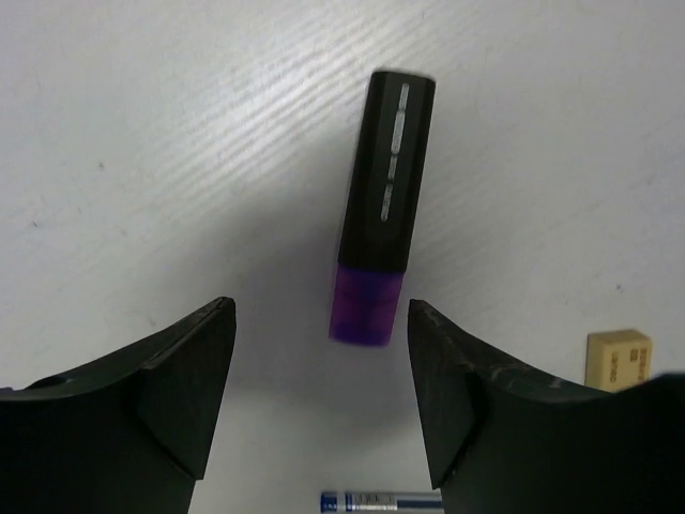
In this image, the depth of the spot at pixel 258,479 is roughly 20.3 centimeters.
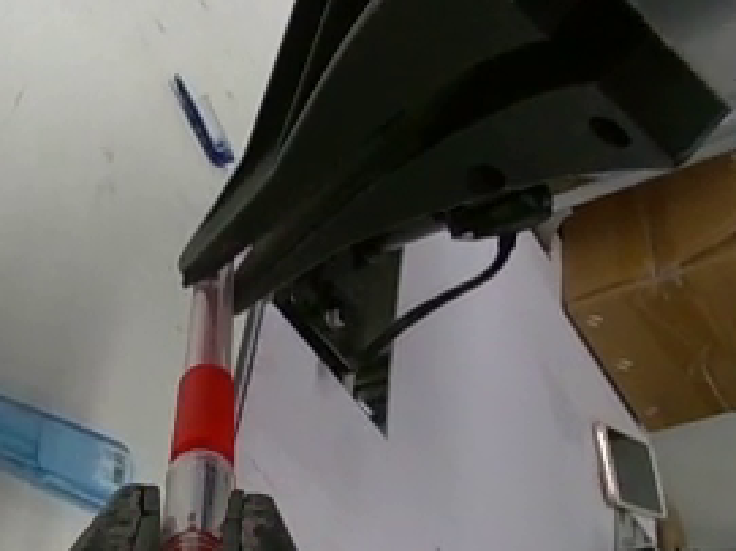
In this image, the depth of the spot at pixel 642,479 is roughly 101.4 centimeters.
